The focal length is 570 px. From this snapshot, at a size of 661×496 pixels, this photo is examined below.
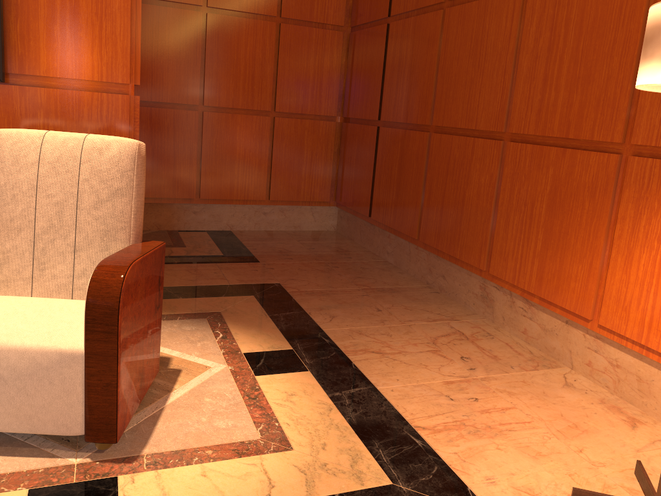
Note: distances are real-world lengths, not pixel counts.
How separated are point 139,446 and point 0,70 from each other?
1.61 metres

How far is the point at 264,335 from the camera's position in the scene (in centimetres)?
287

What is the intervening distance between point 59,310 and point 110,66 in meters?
1.18

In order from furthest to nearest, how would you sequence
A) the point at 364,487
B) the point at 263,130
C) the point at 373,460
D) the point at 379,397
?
the point at 263,130, the point at 379,397, the point at 373,460, the point at 364,487

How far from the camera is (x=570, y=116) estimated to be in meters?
2.72

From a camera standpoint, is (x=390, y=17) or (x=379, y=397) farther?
(x=390, y=17)

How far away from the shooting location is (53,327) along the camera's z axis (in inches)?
71.9

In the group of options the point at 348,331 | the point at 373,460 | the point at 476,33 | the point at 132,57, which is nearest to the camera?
the point at 373,460

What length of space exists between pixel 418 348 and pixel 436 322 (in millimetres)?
429

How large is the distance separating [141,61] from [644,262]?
12.8ft

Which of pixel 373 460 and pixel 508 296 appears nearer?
pixel 373 460

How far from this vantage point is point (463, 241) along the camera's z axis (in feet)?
11.6

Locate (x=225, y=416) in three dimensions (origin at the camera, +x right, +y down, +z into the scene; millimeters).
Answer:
(-384, 699, 2093)

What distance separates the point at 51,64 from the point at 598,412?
274 centimetres

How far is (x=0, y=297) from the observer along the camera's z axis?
205 centimetres

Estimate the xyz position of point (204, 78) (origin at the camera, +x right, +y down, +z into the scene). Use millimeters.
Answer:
(-1055, -1232, 4808)

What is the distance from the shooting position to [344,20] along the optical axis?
5135mm

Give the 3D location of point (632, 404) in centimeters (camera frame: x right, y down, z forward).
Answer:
(129, 77, 245)

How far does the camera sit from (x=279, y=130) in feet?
16.8

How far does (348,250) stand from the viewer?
4802 mm

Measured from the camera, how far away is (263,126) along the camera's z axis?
16.6 feet

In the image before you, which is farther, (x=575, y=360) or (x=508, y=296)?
(x=508, y=296)

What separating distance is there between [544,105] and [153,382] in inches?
88.5
